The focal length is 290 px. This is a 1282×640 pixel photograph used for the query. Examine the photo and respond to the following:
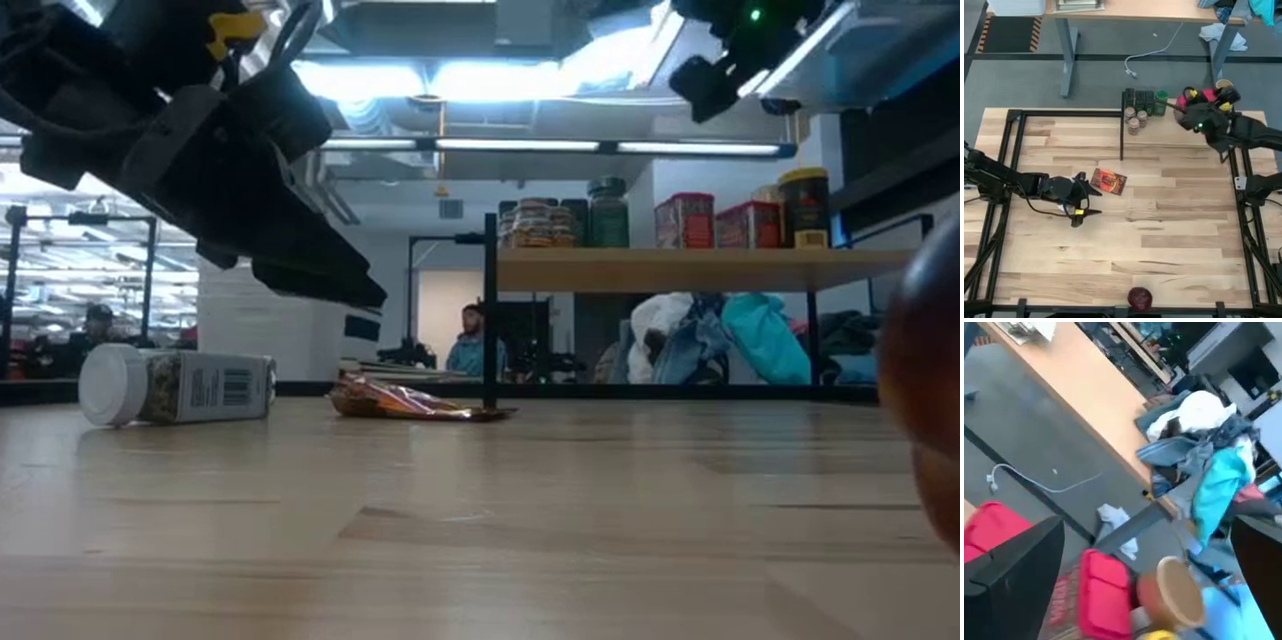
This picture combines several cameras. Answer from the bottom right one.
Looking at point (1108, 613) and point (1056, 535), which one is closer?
point (1056, 535)

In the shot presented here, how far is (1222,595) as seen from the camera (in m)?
2.608

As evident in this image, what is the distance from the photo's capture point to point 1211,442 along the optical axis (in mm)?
1048

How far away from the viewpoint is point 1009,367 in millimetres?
2283

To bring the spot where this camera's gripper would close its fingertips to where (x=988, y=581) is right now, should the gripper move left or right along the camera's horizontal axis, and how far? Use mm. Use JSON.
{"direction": "left", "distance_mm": 37}

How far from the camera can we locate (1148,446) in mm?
1022

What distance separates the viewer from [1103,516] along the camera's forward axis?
1.943 metres

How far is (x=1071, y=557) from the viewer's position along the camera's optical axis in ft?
5.220

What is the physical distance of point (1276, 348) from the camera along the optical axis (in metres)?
3.509

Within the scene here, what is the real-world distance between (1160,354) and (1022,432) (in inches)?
68.56

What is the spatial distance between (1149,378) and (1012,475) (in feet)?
6.061

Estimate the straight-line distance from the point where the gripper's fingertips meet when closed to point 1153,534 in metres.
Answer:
2.300

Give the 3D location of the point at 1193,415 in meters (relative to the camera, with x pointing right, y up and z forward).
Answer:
(0.263, 0.244, 1.079)

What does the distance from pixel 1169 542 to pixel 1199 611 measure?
230.2 centimetres

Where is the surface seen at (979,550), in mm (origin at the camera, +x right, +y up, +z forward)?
(-83, -40, 165)

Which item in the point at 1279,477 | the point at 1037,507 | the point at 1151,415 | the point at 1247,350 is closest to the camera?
the point at 1151,415

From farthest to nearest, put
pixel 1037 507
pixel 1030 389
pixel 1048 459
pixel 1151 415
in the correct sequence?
pixel 1030 389 → pixel 1048 459 → pixel 1037 507 → pixel 1151 415

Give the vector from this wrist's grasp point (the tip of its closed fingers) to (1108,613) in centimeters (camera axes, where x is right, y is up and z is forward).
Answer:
(-2.0, -7.7, 9.7)

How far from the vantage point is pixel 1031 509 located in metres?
1.591

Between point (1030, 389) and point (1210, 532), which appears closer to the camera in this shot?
point (1210, 532)

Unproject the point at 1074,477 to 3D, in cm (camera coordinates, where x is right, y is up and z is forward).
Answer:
(-34.9, 2.3, 203.7)

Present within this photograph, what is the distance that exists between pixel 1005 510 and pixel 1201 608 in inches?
6.84

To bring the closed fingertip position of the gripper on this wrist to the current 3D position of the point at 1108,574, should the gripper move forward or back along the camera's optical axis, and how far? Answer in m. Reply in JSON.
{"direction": "forward", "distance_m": 0.119}

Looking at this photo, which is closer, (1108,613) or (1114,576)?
(1108,613)

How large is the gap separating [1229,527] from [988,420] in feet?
4.937

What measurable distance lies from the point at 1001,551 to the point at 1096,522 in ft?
6.166

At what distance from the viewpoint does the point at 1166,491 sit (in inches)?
39.25
